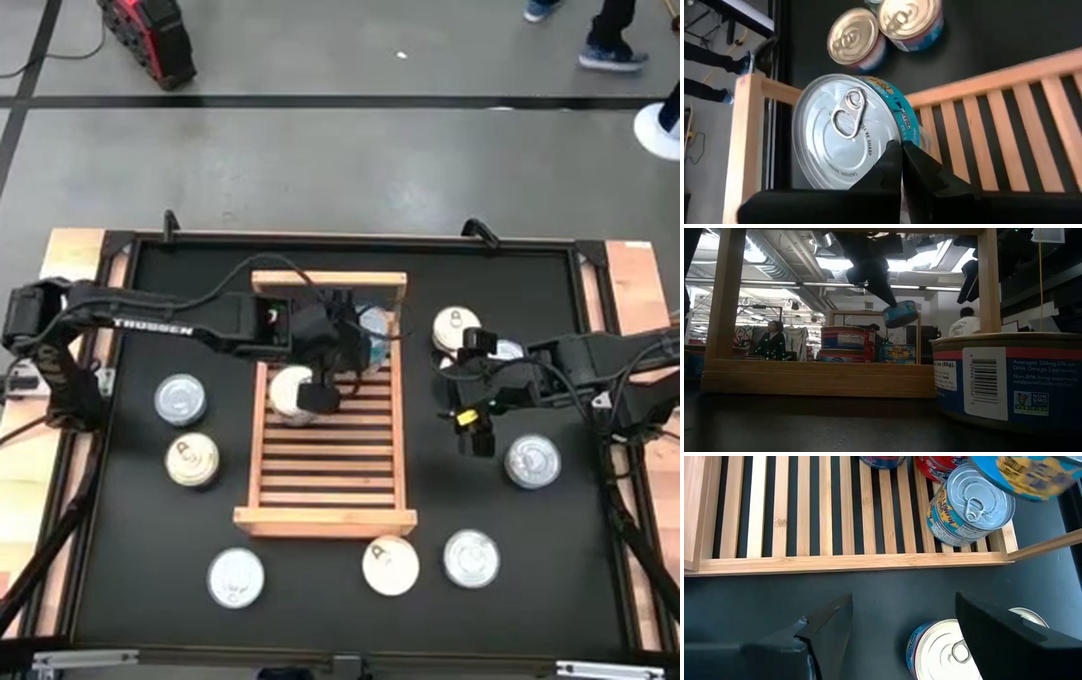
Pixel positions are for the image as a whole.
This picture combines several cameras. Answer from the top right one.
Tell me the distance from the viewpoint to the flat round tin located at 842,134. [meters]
The depth is 0.129 meters.
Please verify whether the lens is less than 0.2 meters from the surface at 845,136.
Yes
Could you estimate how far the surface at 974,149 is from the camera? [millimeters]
230 millimeters.
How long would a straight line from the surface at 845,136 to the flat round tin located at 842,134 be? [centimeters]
Around 0.3 centimeters, point to point.
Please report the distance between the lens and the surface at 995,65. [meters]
I'd say 0.239 meters.
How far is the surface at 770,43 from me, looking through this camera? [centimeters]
Depth: 40.9 centimeters.
